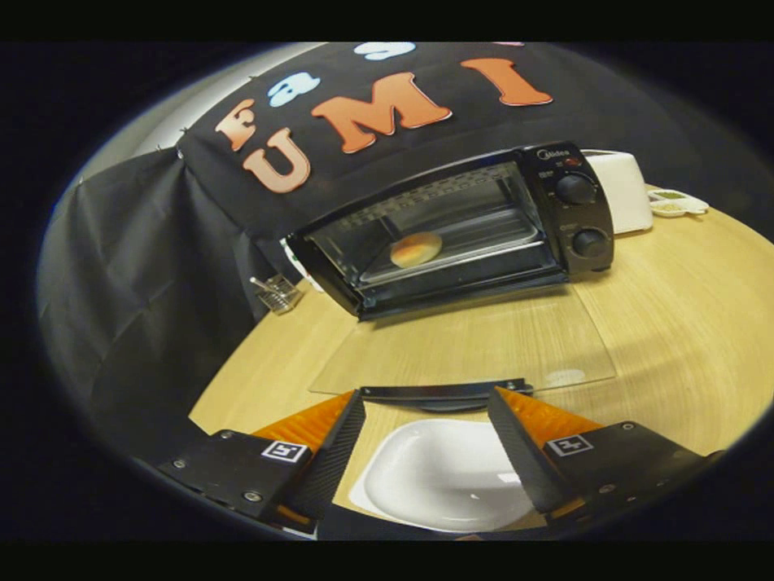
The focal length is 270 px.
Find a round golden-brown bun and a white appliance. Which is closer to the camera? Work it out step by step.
Round golden-brown bun: at (416, 248), depth ≈ 33.6 cm
White appliance: at (621, 190), depth ≈ 25.8 cm
Depths: 25.8 < 33.6
Closer to the camera: white appliance
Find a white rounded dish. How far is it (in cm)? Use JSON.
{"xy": [440, 475], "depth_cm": 16.7}
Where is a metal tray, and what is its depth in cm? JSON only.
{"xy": [465, 243], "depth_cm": 32.2}
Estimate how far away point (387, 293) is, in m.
0.38
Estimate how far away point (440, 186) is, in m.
0.24
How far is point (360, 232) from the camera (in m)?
0.42
